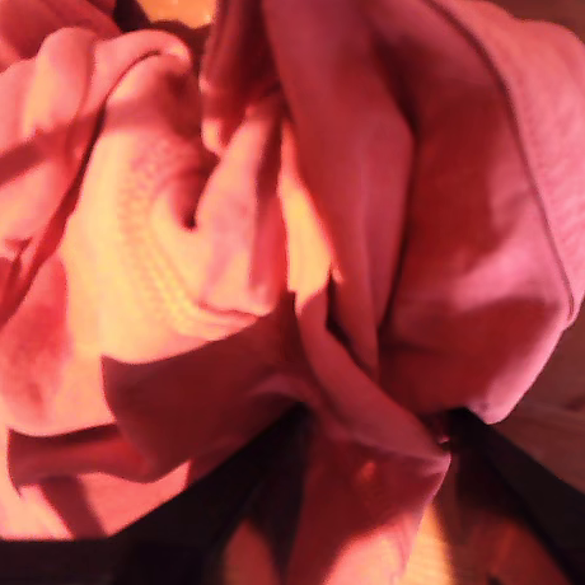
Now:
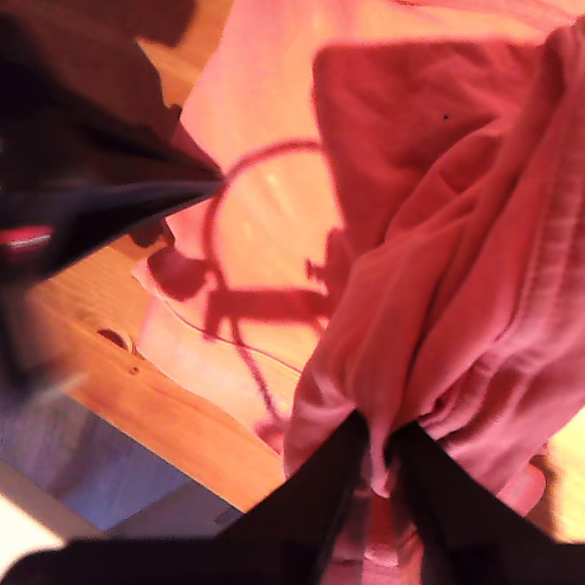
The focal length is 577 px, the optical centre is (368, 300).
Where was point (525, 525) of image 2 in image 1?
on the gripper
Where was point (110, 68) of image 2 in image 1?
out of view
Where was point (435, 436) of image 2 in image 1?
moved
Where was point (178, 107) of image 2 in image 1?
out of view
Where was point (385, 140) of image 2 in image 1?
out of view
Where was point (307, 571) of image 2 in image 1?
on the gripper
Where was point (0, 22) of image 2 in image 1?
out of view
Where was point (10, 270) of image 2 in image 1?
out of view
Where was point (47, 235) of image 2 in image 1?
out of view
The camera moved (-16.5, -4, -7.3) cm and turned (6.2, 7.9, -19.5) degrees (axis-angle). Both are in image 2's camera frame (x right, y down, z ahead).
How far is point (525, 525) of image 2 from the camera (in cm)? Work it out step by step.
In image 1: it moves with the camera, so can't triangulate
Depth by eye ≈ 8.2 cm
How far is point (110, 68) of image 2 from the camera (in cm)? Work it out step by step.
In image 1: out of view, so can't triangulate
Depth by eye ≈ 26.7 cm
